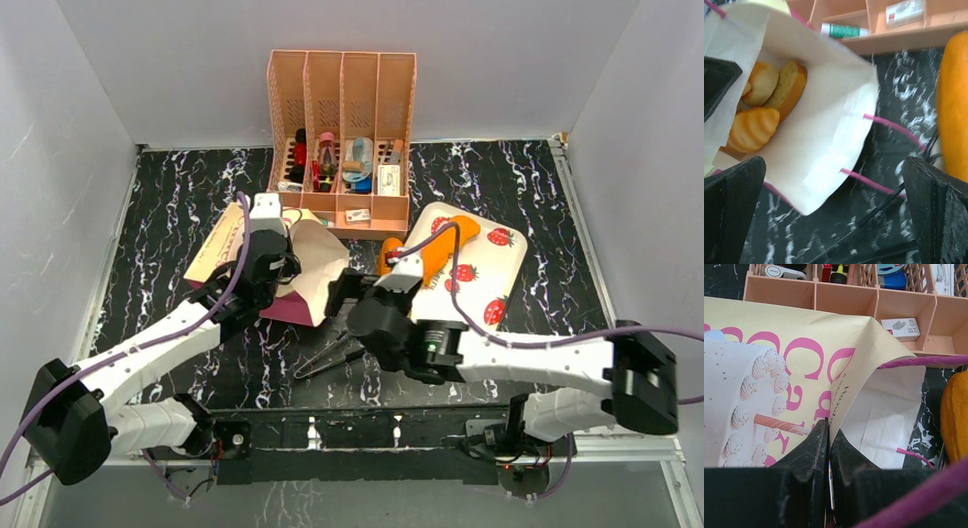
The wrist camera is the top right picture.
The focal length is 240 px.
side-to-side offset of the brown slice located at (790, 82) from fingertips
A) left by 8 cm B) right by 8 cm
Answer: A) left by 8 cm
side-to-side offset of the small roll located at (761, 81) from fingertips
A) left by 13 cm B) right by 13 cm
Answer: A) left by 13 cm
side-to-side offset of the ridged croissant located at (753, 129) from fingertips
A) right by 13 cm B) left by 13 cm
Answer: B) left by 13 cm
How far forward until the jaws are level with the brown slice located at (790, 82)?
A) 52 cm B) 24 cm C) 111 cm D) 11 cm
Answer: B) 24 cm
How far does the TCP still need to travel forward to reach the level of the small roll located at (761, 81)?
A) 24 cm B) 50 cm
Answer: A) 24 cm
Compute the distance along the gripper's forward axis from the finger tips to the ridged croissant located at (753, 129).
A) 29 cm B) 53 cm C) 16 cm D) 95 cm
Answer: C) 16 cm
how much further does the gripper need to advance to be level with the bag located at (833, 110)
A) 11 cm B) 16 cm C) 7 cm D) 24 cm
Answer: B) 16 cm
